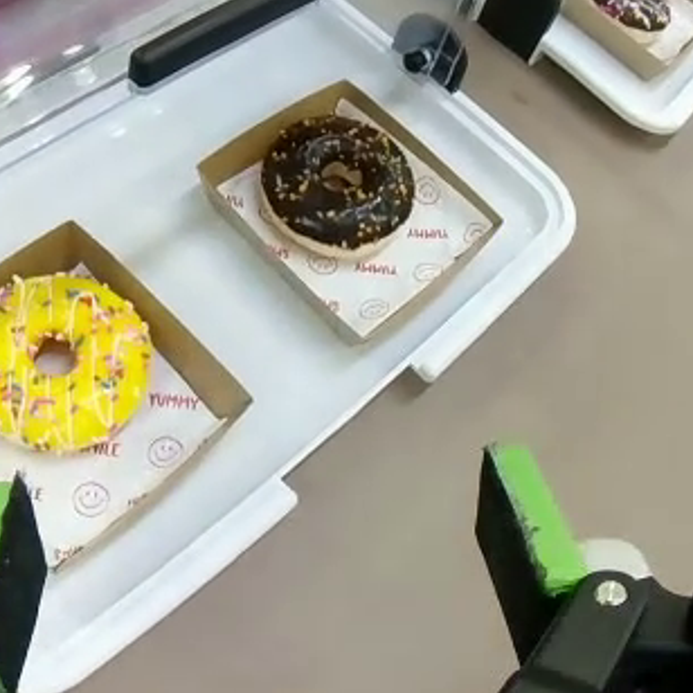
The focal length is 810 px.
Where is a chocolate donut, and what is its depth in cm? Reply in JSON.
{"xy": [338, 187], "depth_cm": 48.0}
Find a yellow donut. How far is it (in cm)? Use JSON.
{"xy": [52, 412], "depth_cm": 37.9}
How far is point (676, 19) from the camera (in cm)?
64.8
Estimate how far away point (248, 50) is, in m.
0.564
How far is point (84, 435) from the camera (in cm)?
38.2
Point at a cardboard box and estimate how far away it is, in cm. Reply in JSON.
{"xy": [248, 147], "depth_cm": 49.8}
